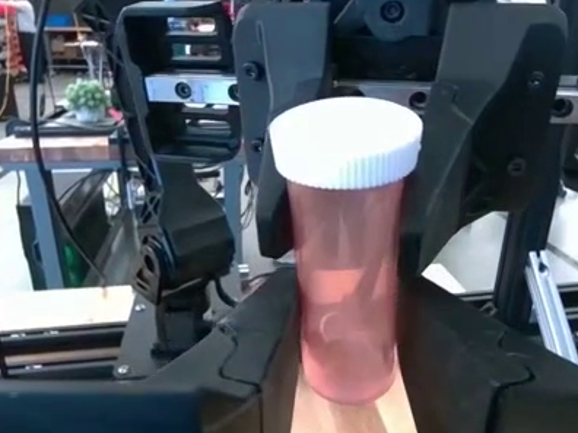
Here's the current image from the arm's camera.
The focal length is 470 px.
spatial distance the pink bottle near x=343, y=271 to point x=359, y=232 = 0.01 metres
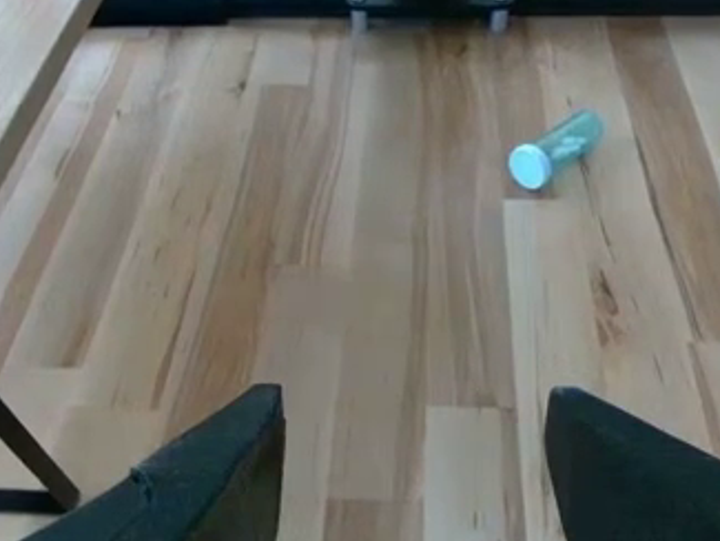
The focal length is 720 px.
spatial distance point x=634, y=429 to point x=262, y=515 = 0.05 metres
